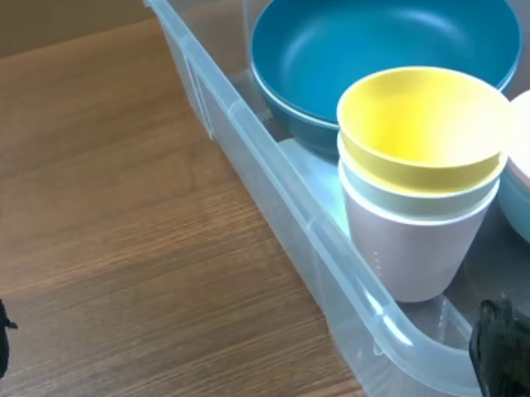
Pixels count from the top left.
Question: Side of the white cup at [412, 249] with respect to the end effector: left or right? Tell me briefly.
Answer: That's right.

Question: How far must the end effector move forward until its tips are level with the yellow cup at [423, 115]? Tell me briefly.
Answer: Around 15.7 cm to go.

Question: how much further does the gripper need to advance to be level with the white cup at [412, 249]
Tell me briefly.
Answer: That'd be 11.6 cm.

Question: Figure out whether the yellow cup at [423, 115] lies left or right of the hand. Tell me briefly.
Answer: Right, that's it.

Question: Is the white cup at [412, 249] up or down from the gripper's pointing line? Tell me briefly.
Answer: It's down in the gripper's frame.

